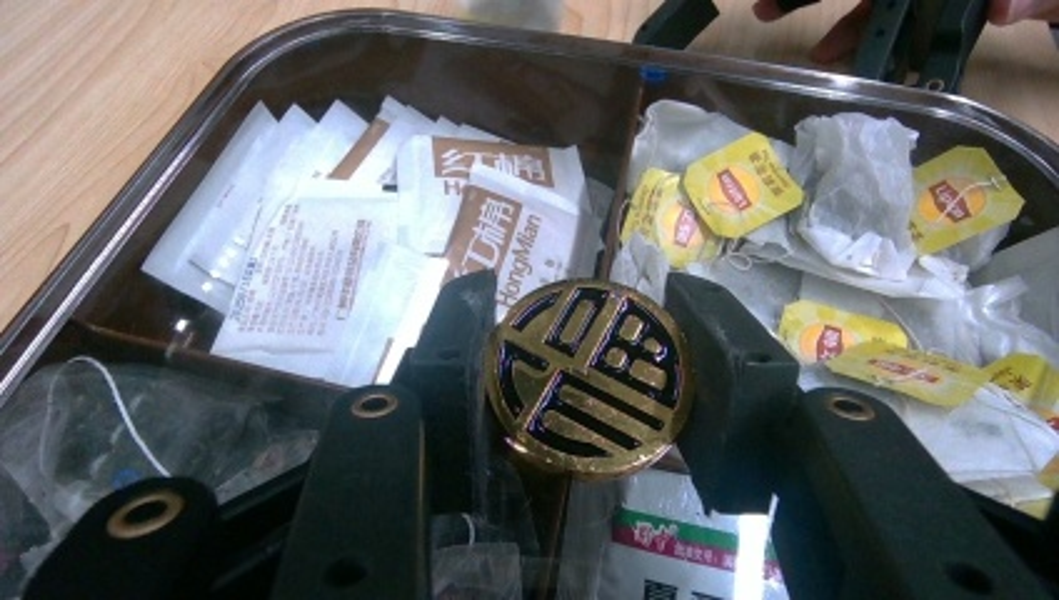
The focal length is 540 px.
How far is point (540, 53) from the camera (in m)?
0.179
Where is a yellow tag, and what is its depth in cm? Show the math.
Pixel: (740, 188)
Edges: (698, 210), (779, 165)
Size in pixels = √((779 − 698)² + (210 − 165)²) = 93 px
Physical size ≈ 3.0 cm
Distance from the camera = focal length × physical size ÷ size in pixels = 540 × 3.0 ÷ 93 = 17.4 cm
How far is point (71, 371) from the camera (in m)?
0.122
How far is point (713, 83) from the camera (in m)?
0.170
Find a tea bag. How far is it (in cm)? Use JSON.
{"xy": [850, 168], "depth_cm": 15.5}
